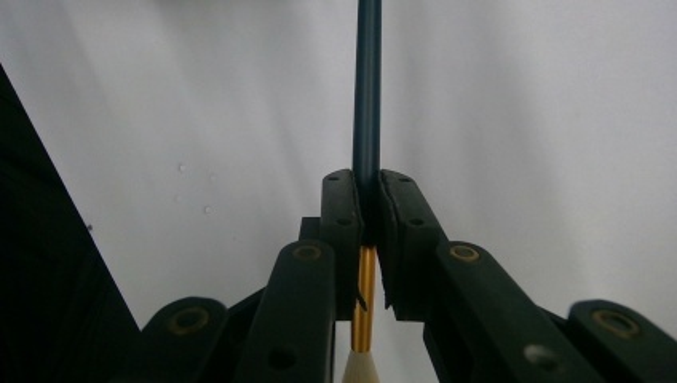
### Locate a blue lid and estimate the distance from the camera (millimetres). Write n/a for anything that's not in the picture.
n/a

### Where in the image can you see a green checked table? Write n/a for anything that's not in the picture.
n/a

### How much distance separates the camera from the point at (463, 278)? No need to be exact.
The distance from the camera to the point at (463, 278) is 65 millimetres.

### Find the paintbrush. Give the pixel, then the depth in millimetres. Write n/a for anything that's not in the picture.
(368, 96), 100 millimetres

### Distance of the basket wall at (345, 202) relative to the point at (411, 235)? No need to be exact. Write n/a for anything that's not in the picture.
n/a

